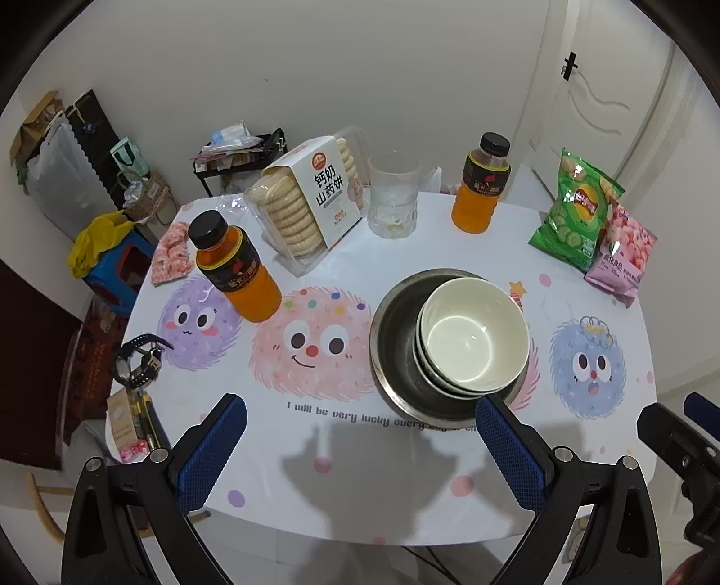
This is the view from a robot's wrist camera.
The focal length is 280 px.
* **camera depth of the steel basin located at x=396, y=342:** 12.5 inches
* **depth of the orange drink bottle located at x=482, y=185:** 12.5 inches
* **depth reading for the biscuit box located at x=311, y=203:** 12.9 inches
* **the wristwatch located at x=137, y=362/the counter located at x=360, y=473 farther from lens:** the wristwatch
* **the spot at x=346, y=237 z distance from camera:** 16.3 inches
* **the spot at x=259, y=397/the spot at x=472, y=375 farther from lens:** the spot at x=259, y=397
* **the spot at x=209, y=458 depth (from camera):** 2.9 inches
